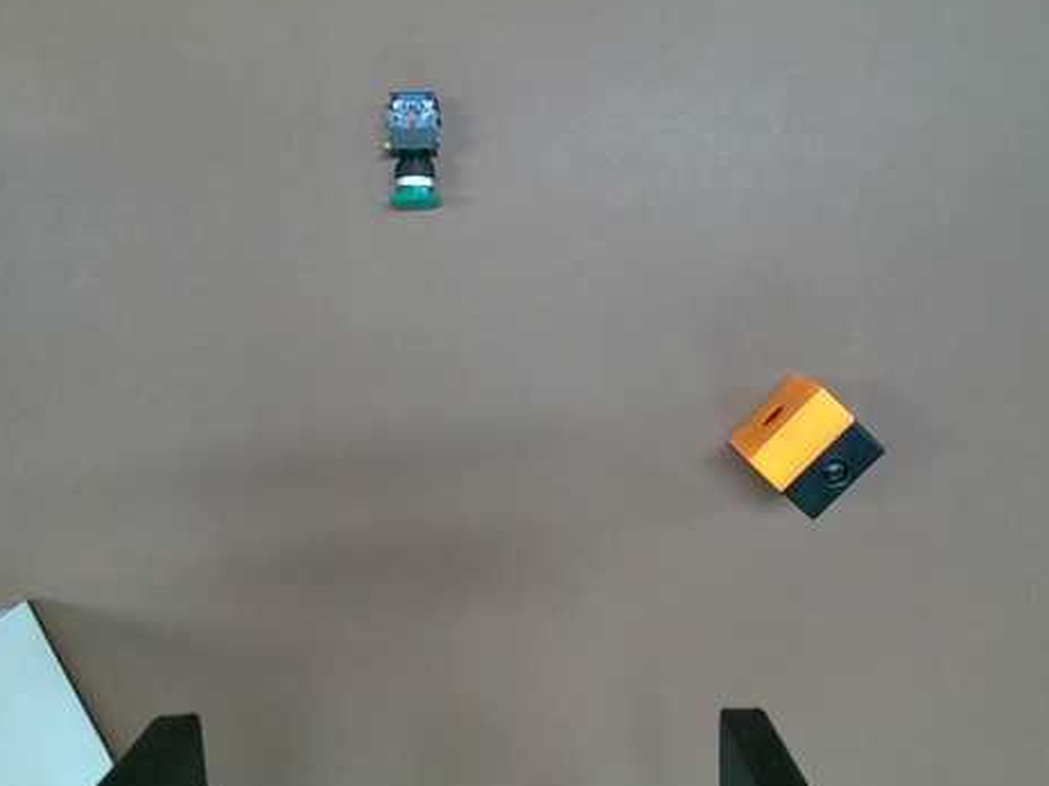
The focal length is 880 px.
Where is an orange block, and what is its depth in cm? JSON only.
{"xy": [790, 432], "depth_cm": 60.2}
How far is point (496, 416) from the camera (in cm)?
68.5
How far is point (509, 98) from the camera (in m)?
0.645
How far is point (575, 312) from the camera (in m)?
0.669
